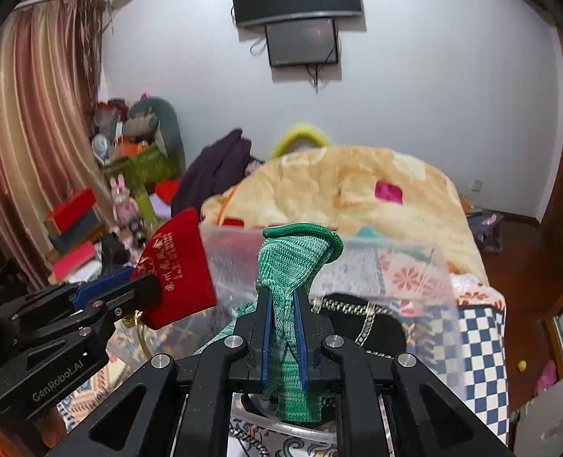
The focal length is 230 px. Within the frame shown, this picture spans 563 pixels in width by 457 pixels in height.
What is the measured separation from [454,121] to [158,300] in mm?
1670

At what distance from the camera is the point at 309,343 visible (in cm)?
7.8

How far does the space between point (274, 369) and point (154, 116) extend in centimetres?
176.8

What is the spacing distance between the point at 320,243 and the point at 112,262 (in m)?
0.706

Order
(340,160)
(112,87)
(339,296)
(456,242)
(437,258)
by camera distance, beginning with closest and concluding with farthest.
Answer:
(437,258) → (339,296) → (456,242) → (340,160) → (112,87)

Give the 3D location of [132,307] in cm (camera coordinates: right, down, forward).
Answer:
(-8.8, 4.5, 11.2)

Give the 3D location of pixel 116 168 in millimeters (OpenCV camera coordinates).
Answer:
(-1126, -428, 1281)

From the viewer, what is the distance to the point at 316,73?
3.796ft

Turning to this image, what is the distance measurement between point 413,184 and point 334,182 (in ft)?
0.798

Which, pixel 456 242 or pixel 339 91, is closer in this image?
pixel 456 242

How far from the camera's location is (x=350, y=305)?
19.4 centimetres

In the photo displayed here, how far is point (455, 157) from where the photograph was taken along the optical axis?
3.947 feet

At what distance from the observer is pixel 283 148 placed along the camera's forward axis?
4.834ft

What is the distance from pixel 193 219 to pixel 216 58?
1.562 metres

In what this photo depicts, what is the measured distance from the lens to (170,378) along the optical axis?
0.058 meters

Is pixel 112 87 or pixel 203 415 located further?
pixel 112 87

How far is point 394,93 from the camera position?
1.110m

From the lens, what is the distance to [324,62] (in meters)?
1.061

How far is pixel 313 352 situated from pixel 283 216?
1.867 ft

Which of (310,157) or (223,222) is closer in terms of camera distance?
(223,222)

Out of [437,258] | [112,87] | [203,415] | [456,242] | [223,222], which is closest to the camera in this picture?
[203,415]

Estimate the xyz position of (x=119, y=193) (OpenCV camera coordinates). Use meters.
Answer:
(-0.727, -0.169, 0.866)

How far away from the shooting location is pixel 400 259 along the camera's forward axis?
19.3 centimetres
